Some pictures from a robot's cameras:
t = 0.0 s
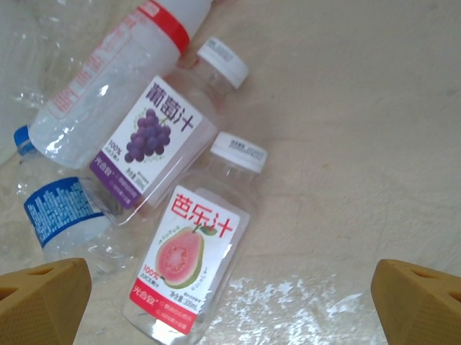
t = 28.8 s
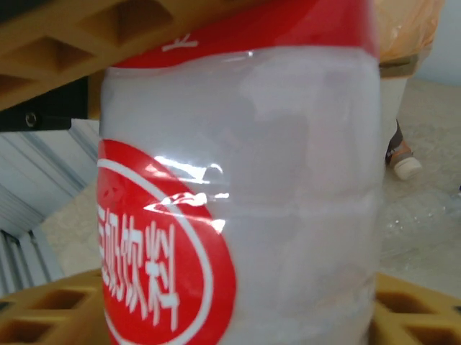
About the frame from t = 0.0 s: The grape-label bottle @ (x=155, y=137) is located 14 cm from the end effector's fingertips.
